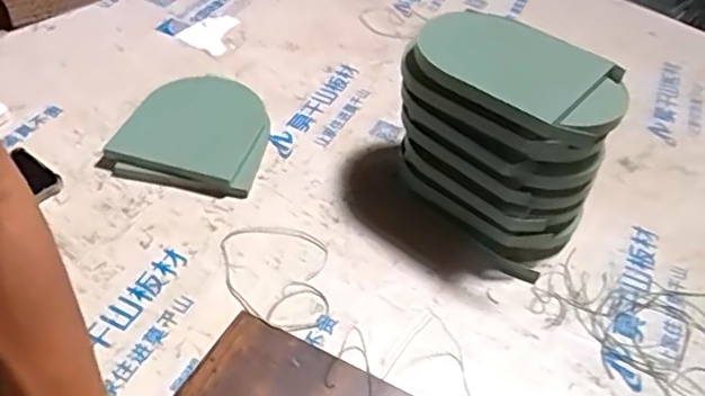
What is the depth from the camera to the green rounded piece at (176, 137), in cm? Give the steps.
Opposite edges: (104, 146), (266, 145)
Actual size across the line of sight ≈ 19.2 cm
Apparent size = √((266 − 104)² + (146 − 145)²) = 162 px
Focal length ≈ 640 px
Depth = focal length × actual size / apparent size = 640 × 19.2 / 162 = 75.9 cm
